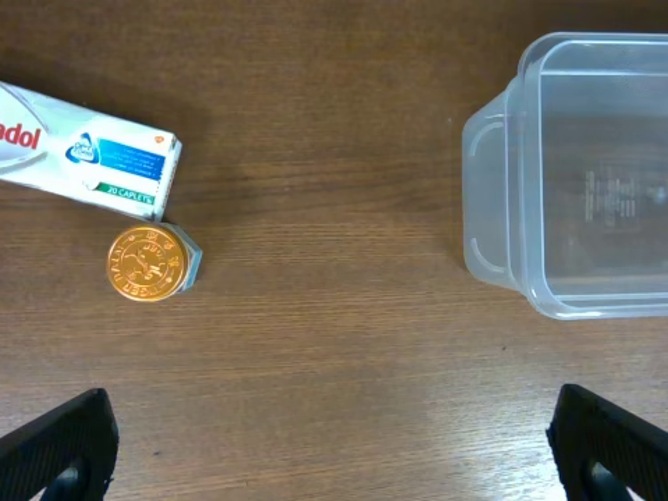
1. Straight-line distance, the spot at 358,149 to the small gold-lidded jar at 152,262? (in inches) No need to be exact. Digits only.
6
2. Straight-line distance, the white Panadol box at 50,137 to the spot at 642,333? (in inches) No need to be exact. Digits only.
16
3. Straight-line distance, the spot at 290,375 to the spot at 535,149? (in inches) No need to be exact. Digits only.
8
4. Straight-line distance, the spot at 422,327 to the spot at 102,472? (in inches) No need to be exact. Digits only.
9
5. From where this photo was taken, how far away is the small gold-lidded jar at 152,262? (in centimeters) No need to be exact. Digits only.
23
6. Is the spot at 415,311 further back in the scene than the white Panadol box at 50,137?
Yep
